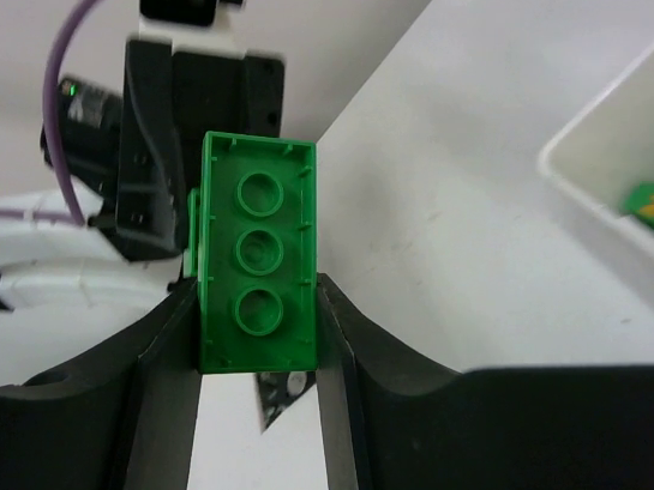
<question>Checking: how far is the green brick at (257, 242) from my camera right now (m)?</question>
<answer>0.132 m</answer>
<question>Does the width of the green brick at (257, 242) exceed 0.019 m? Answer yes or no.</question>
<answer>yes</answer>
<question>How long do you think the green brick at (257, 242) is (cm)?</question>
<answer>6.4 cm</answer>
